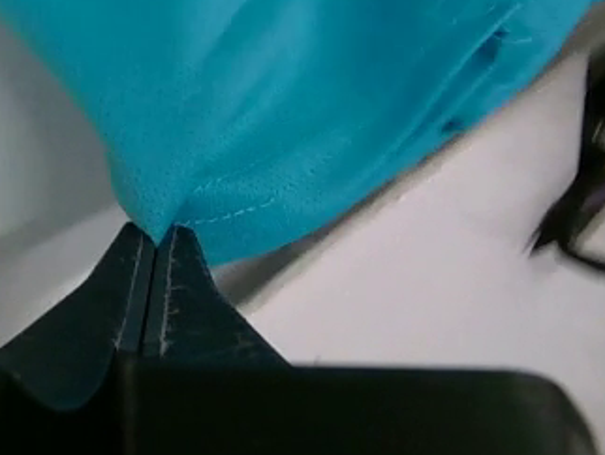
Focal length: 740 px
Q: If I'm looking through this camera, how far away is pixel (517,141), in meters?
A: around 0.365m
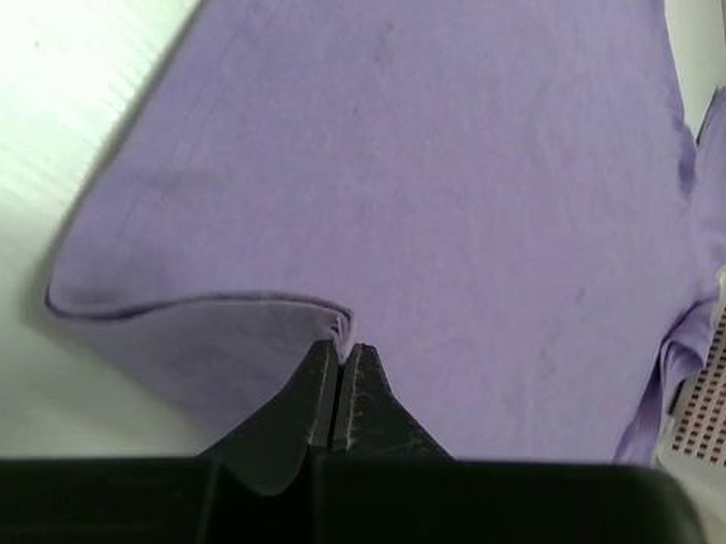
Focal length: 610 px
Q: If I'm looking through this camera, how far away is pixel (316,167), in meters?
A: around 0.231m
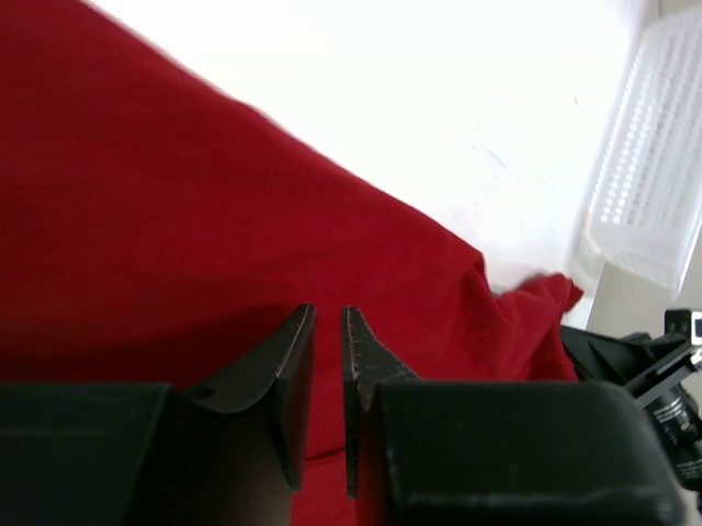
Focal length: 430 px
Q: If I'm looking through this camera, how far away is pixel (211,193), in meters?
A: around 0.132m
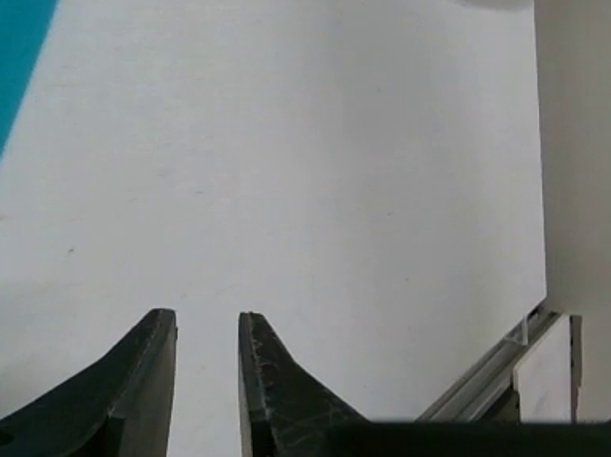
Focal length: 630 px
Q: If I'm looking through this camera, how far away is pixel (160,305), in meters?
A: around 0.259m
